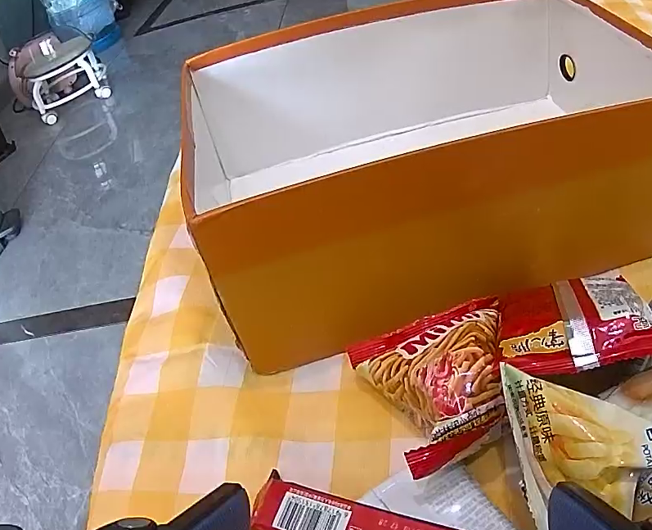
how far away is pixel (179, 358) from the camera in this shot
In mm, please. Just the number.

357

Which object lies further away from the lens, pixel (345, 237) or pixel (651, 23)?

pixel (651, 23)

Compute the norm of the vector from pixel (83, 259) to pixel (572, 266). In mm, please. Just the number.

1057

How much extra depth does pixel (83, 259) have over pixel (631, 203)? In mm, please. Just the number.

867

camera to pixel (572, 266) distance pls
In mm, please. Just the number.

333

